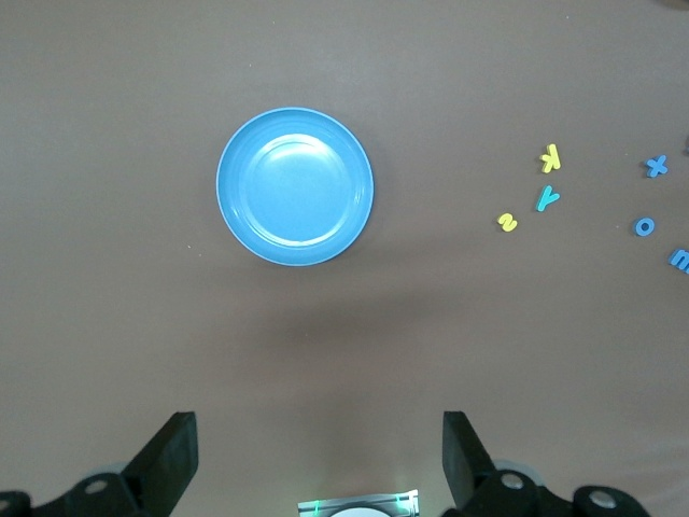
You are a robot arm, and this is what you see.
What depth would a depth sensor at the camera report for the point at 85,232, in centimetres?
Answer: 55.7 cm from the camera.
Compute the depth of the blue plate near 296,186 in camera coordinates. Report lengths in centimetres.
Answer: Estimated at 54.3 cm.
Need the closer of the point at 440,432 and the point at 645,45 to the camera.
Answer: The point at 645,45 is closest.
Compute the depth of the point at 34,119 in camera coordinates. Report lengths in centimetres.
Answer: The camera is 52.2 cm from the point at 34,119.
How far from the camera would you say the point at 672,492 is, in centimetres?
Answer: Depth: 67.7 cm.
